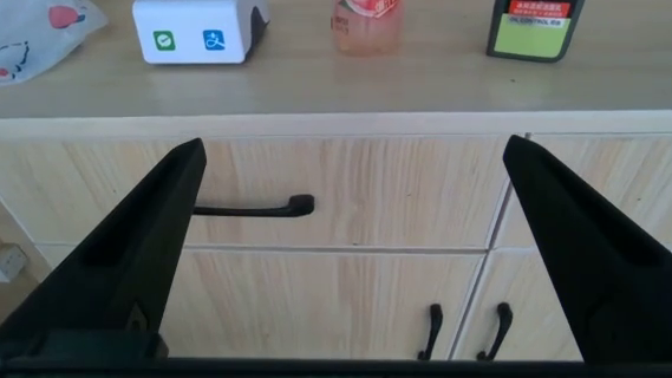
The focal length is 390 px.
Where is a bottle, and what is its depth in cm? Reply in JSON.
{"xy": [369, 13], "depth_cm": 32.8}
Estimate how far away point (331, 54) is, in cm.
37.4
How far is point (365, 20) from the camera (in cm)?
33.3
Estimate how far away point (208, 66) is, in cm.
35.9
